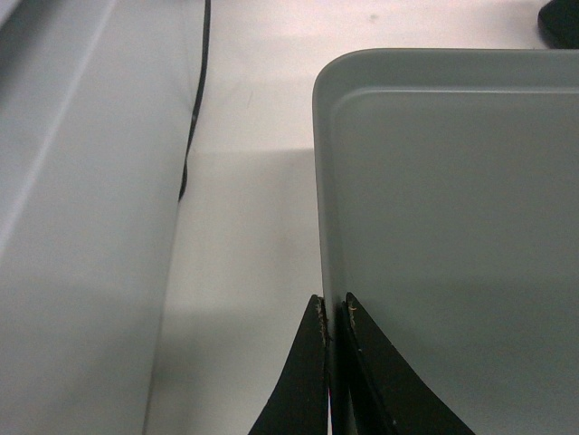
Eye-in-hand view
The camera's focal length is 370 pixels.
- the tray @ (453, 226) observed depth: 12 cm.
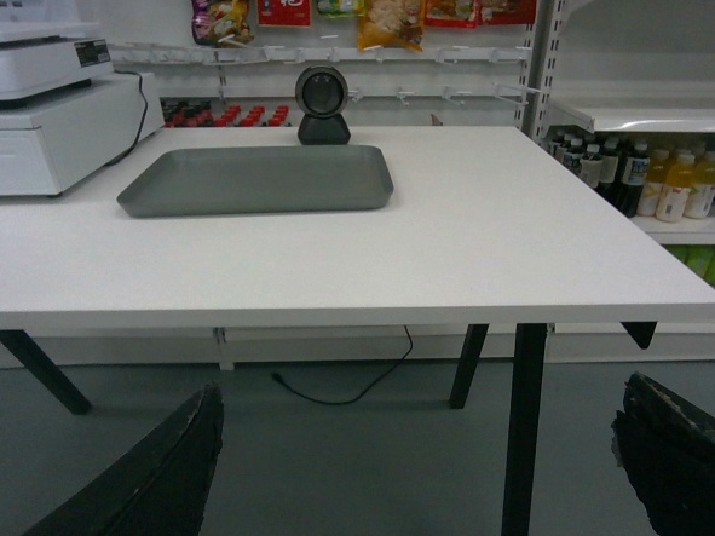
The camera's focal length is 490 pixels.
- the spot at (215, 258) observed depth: 52 cm.
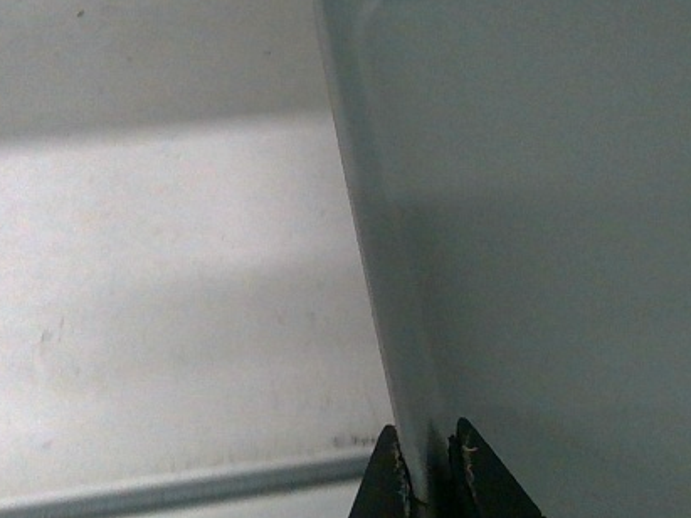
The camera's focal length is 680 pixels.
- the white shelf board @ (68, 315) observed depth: 22 cm.
